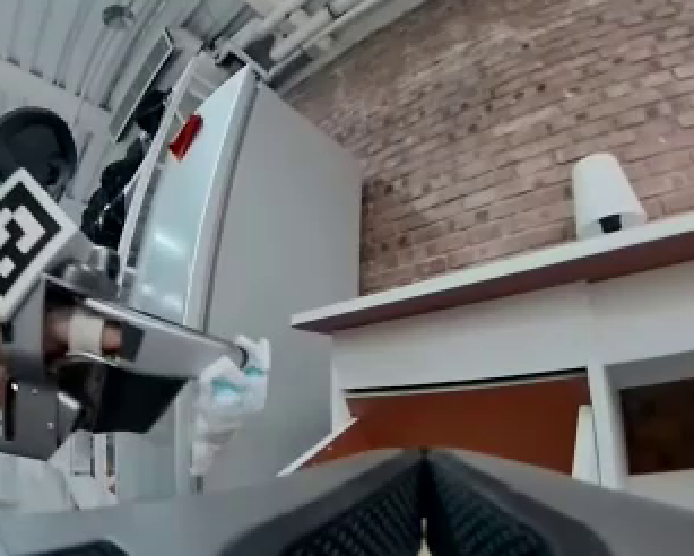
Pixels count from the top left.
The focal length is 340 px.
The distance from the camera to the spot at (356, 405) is 42 centimetres.
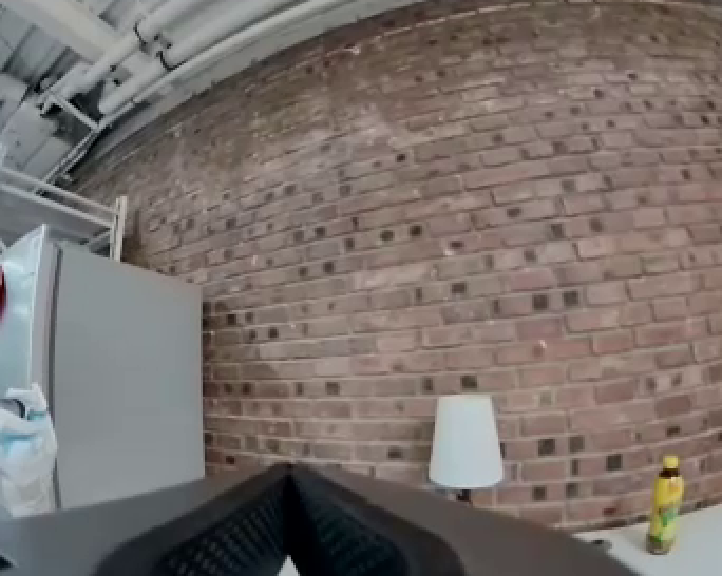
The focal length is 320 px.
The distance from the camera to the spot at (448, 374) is 80 centimetres.
